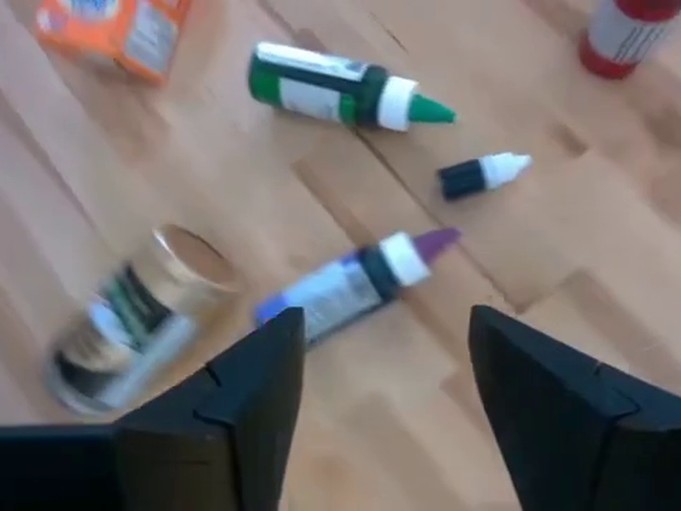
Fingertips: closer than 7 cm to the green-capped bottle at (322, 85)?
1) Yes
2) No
2)
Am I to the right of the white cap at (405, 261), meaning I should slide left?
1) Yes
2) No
2)
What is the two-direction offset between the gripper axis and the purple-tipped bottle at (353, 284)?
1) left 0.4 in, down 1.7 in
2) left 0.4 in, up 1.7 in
1)
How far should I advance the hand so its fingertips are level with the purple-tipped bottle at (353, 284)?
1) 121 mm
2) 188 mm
1)
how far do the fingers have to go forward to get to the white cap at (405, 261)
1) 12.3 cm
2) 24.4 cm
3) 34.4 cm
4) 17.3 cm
1)
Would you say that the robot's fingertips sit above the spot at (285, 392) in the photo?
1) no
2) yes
2)
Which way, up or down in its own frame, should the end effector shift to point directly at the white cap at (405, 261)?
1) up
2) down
2)
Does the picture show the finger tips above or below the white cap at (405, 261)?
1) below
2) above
1)
